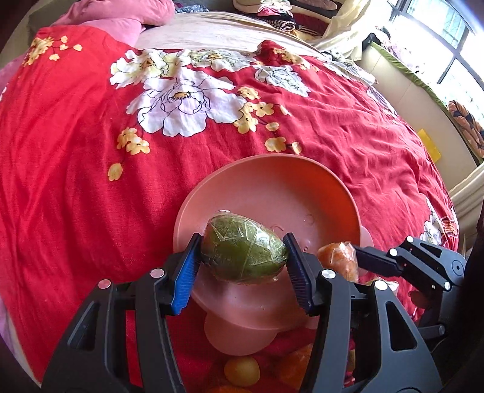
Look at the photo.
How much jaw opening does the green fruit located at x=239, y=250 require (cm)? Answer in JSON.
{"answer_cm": 4.8}
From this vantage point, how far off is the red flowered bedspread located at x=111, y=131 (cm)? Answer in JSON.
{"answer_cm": 15.9}
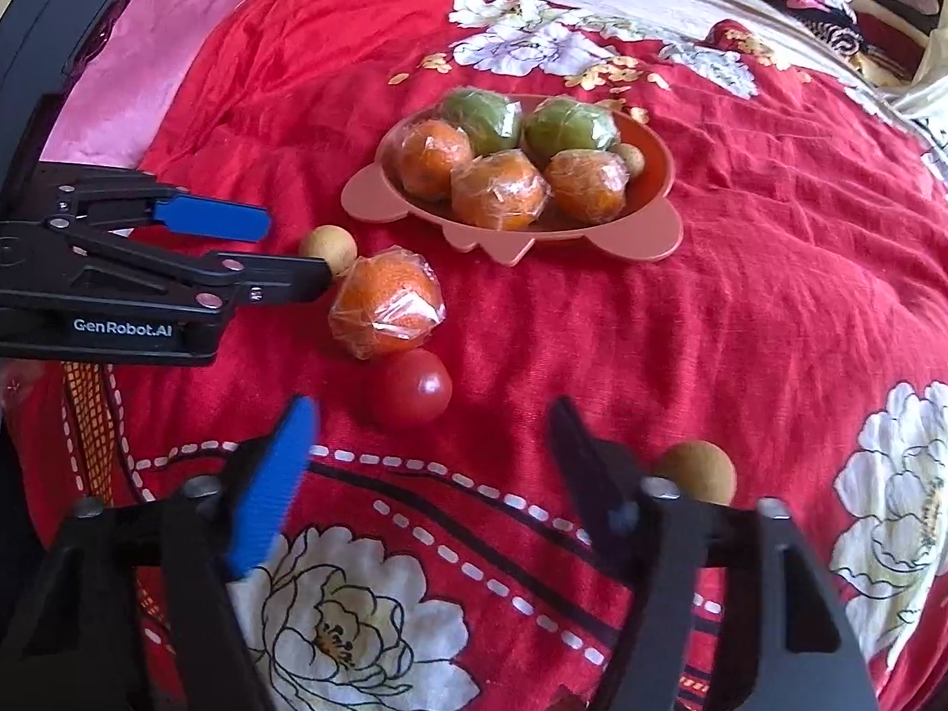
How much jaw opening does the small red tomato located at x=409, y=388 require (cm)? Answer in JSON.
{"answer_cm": 2.8}
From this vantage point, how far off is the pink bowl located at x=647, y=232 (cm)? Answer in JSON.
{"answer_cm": 15.4}
